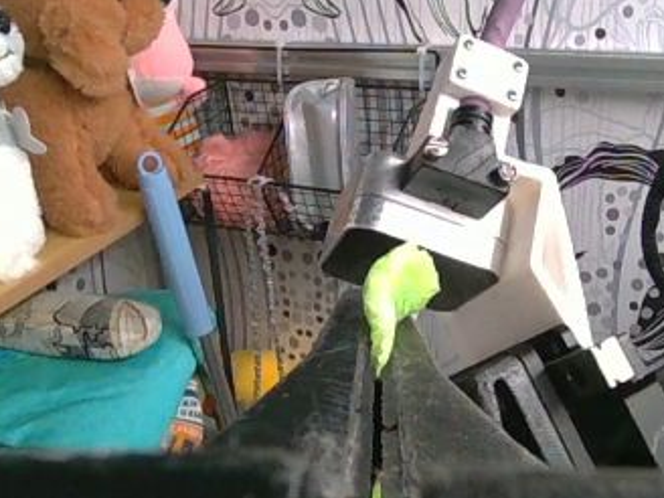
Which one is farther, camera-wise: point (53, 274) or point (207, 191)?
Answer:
Point (207, 191).
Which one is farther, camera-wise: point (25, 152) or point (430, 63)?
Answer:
Point (430, 63).
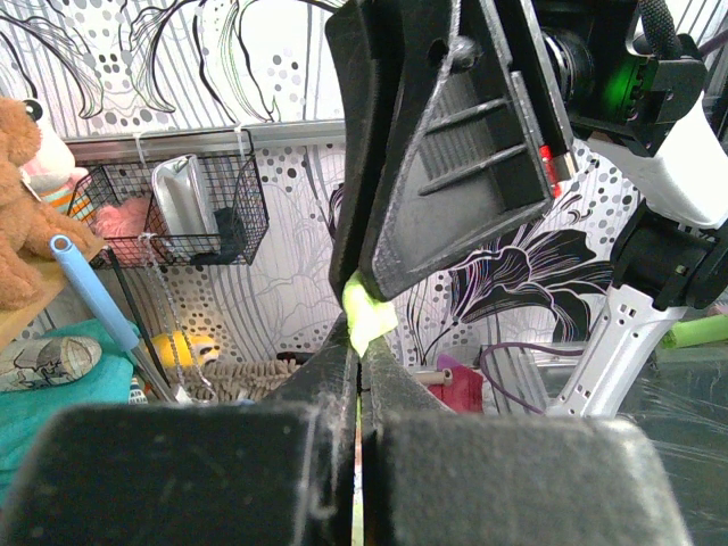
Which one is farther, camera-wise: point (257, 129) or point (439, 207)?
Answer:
Point (257, 129).
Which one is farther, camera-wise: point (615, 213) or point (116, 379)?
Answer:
Point (615, 213).
